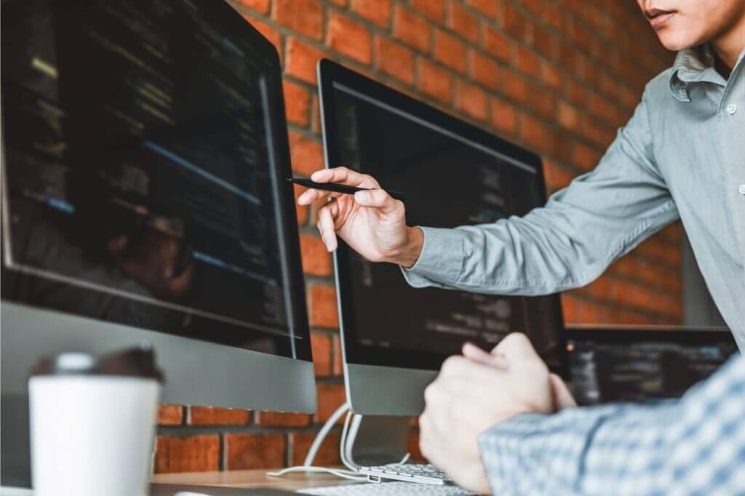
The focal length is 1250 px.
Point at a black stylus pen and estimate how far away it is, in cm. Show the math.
Pixel: (339, 188)
Edge pixels: (287, 179), (404, 196)
Size in the image = sqrt((404 - 287)^2 + (196 - 179)^2) = 118 px
True size: about 14.0 cm
Distance from the camera = focal length * true size / size in the image = 1250 * 14.0 / 118 = 148.3 cm
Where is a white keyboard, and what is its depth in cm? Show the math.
Pixel: (386, 489)
Edge pixels: (299, 491), (471, 492)
Size in the image = sqrt((471 - 299)^2 + (492 - 491)^2) = 172 px
True size: about 18.4 cm
Distance from the camera = focal length * true size / size in the image = 1250 * 18.4 / 172 = 133.7 cm
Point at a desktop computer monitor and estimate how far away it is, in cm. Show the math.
Pixel: (434, 197)
Edge pixels: (407, 96), (420, 412)
Size in the image = sqrt((420 - 407)^2 + (412 - 96)^2) = 316 px
True size: about 41.2 cm
Distance from the camera = focal length * true size / size in the image = 1250 * 41.2 / 316 = 163.0 cm
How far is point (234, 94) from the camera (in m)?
1.400
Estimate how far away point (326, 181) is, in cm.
146.7
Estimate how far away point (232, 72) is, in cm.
139.8
